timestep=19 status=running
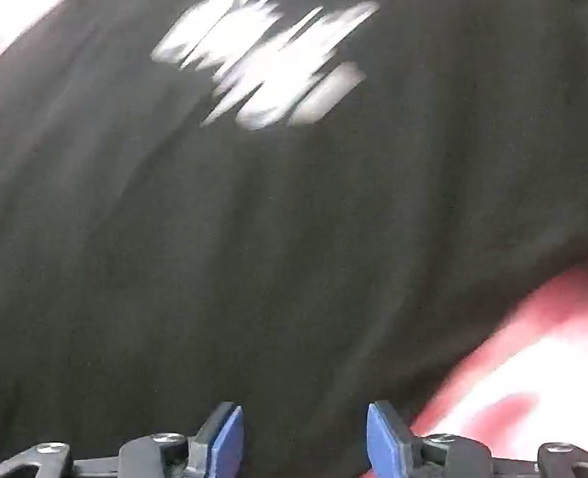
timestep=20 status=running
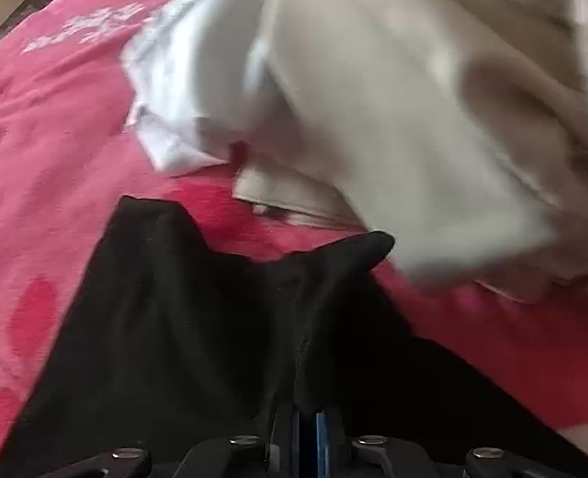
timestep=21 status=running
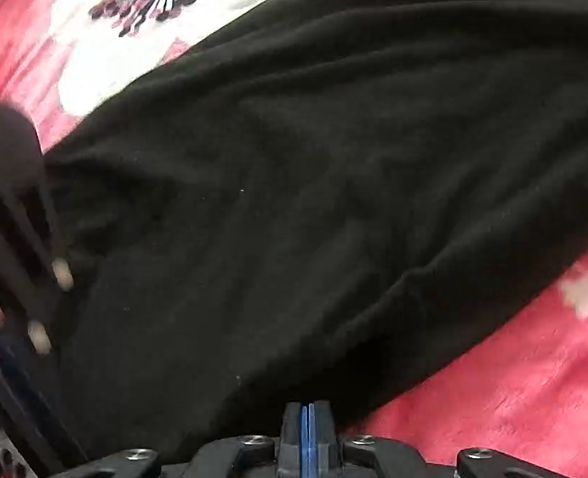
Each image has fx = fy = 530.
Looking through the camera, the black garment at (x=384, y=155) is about 10 inches away.
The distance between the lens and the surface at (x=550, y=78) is 9 inches.
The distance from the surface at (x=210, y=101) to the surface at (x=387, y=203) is 5 inches.
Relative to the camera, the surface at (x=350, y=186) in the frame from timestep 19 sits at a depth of 11 inches.
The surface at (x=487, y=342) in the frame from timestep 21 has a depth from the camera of 8 inches.
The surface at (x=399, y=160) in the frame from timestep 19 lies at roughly 11 inches from the camera.
